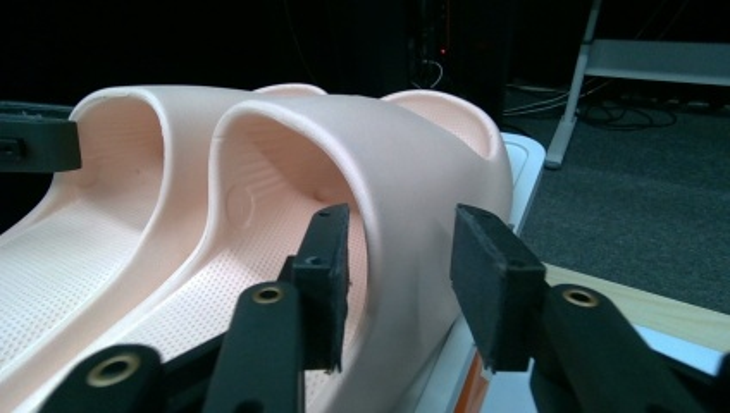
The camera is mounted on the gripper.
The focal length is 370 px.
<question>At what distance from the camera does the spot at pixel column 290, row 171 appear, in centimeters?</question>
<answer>17.6 cm</answer>
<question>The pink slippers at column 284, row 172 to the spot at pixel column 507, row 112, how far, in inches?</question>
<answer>77.4 in</answer>
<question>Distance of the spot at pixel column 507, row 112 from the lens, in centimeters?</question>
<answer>191.8 cm</answer>
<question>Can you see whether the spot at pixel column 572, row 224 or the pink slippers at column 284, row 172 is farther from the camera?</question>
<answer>the spot at pixel column 572, row 224</answer>
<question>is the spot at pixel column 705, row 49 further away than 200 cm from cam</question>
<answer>no</answer>
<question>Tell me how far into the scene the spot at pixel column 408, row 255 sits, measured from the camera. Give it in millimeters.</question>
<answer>115 mm</answer>
